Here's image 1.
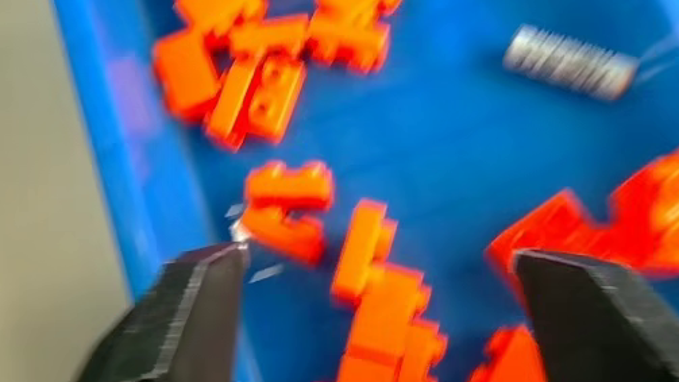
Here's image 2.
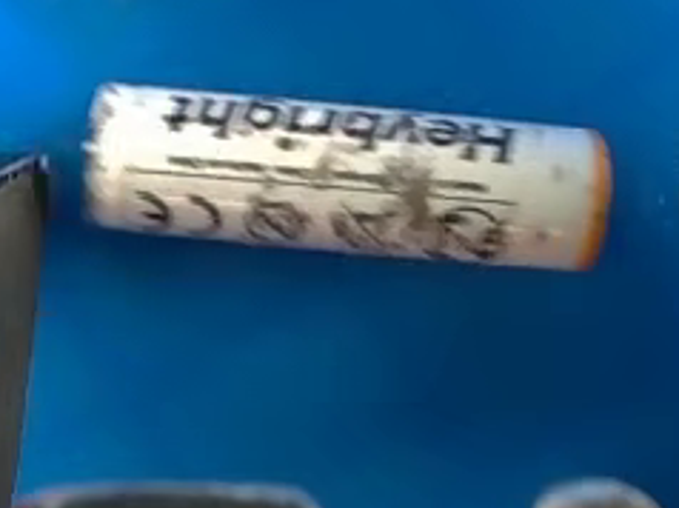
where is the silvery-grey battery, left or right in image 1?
right
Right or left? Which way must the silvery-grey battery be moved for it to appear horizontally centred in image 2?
right
